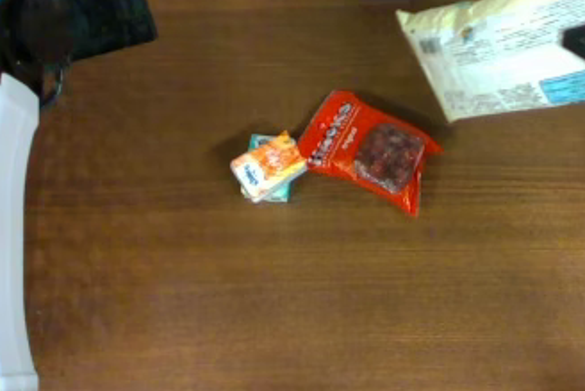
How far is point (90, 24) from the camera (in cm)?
62.6
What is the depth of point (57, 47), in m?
0.503
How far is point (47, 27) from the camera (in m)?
0.488
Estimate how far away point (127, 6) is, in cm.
64.7
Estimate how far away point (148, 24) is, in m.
0.652
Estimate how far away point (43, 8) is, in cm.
48.5
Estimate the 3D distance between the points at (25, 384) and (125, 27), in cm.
30.6
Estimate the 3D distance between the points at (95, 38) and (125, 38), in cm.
2.3
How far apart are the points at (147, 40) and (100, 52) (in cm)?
3.9
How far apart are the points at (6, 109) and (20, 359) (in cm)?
13.4
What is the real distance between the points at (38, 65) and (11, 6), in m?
0.043
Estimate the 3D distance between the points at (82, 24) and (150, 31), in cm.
6.1
